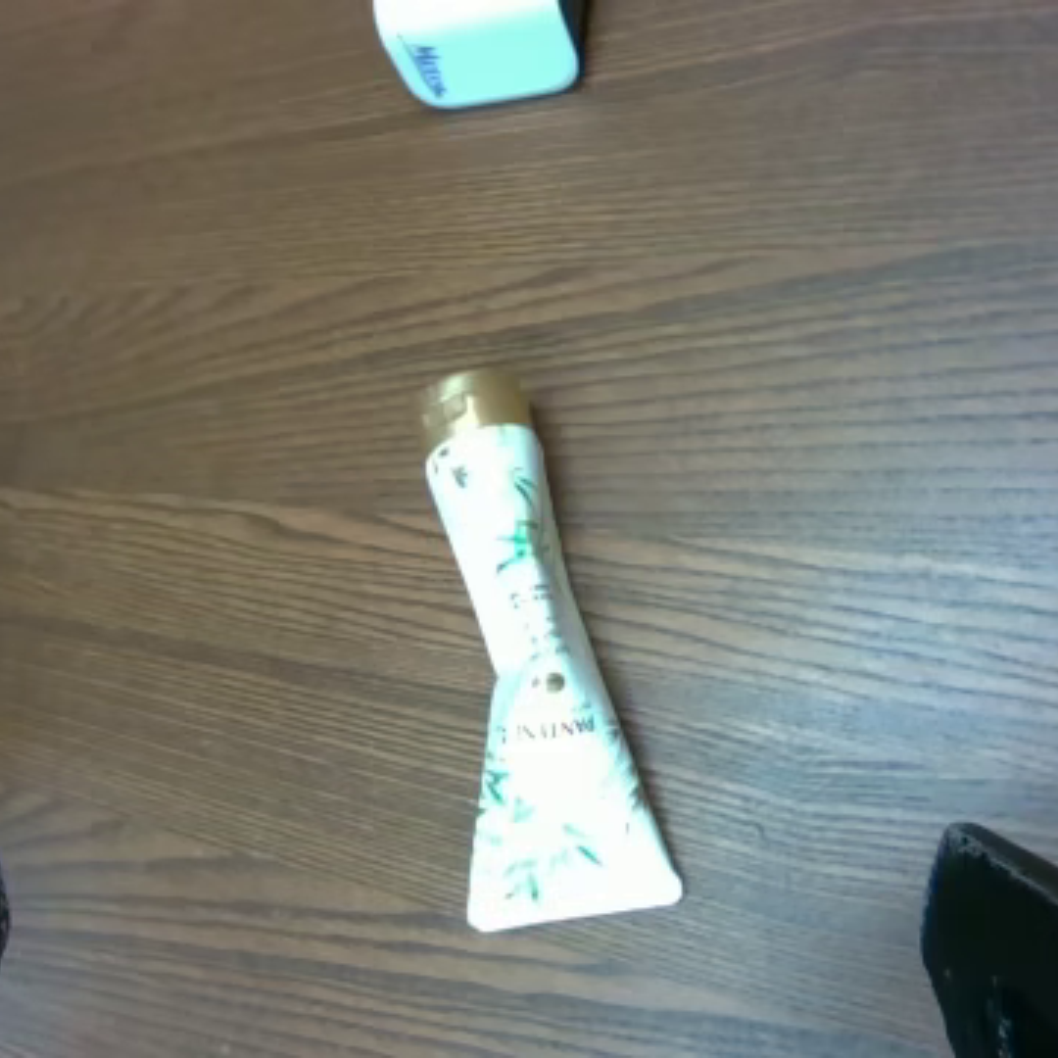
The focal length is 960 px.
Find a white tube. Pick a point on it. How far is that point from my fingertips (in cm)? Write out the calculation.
Where the fingertips would meet: at (456, 874), depth ≈ 9.5 cm
White tube: at (568, 841), depth ≈ 34.0 cm
Forward = object depth - fingertip depth = 34.0 - 9.5 = 24.5 cm
Right of the fingertips ≈ 3.9 cm
Down from the fingertips ≈ 7.8 cm
Straight-line distance = √(forward² + right² + down²) = √(24.5² + 3.9² + 7.8²) = 26.0 cm
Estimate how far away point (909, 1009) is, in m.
0.310
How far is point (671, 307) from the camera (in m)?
0.404
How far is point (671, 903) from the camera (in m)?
0.349
